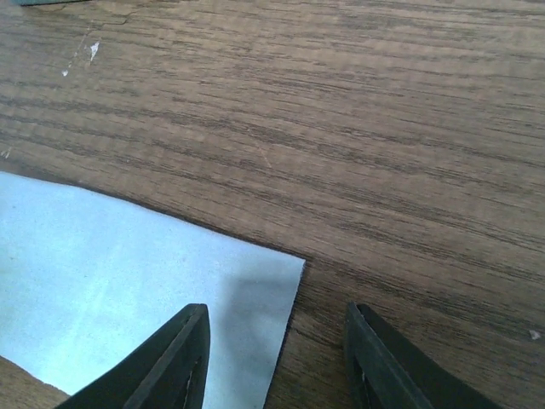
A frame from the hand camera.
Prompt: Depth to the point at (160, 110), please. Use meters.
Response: about 0.140 metres

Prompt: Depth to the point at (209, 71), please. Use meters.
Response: about 0.139 metres

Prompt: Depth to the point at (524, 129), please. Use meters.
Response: about 0.102 metres

